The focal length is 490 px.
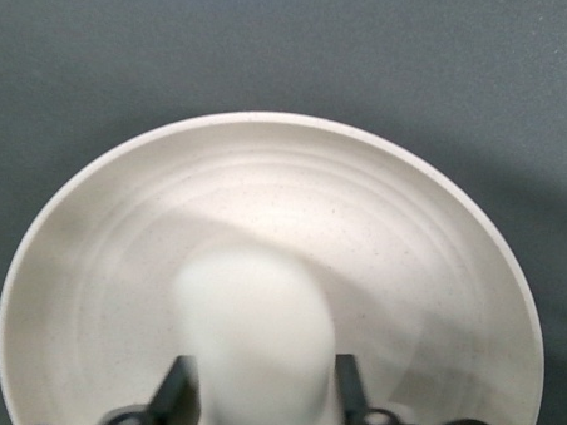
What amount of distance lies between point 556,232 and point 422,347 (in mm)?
67

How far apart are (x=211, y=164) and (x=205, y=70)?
34 millimetres

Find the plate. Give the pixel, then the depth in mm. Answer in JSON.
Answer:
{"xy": [394, 227], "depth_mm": 172}

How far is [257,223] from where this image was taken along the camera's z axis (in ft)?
0.597

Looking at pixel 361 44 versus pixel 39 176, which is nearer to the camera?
pixel 361 44

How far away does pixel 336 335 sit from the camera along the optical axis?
187 millimetres

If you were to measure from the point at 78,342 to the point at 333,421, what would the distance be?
10.7cm

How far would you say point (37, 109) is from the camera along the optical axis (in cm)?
18.3

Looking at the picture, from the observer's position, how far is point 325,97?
0.568 ft

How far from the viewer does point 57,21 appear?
17.4 centimetres

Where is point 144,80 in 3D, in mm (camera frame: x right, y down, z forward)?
(-50, -48, 177)

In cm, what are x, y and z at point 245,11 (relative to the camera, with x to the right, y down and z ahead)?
(-1.3, -6.9, 16.8)

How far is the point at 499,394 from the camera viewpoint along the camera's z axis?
0.569 feet

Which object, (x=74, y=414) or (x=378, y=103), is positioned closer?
(x=378, y=103)

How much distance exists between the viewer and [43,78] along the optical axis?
0.590ft

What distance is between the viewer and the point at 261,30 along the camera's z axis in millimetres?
169

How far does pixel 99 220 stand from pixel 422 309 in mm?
123
